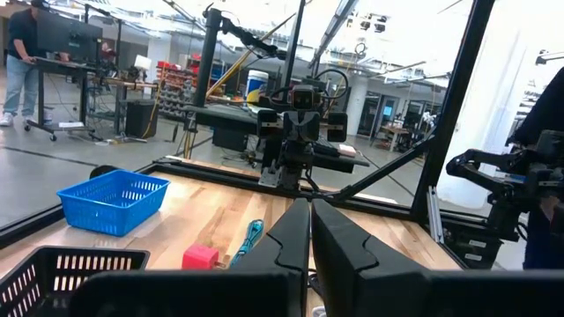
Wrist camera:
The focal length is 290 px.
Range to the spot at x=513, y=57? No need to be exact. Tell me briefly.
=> Somewhere near 242 centimetres.
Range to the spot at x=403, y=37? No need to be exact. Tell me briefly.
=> Somewhere near 316 centimetres.
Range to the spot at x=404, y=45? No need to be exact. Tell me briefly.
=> Somewhere near 319 centimetres.
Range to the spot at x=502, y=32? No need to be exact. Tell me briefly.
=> Somewhere near 238 centimetres.
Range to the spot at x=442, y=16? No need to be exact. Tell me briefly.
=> Somewhere near 312 centimetres.
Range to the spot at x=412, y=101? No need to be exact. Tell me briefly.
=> Somewhere near 332 centimetres.
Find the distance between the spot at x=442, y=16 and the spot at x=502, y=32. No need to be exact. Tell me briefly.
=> Around 90 centimetres.
